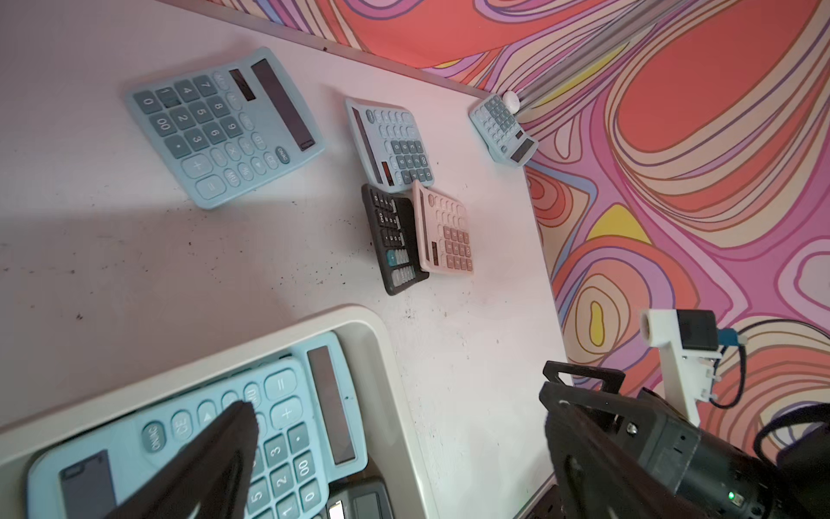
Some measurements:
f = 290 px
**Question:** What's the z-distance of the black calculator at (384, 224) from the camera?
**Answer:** I'd say 330 millimetres.

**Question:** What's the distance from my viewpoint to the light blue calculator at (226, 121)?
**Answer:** 298 millimetres, roughly.

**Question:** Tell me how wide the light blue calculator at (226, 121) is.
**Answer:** Close to 147 millimetres.

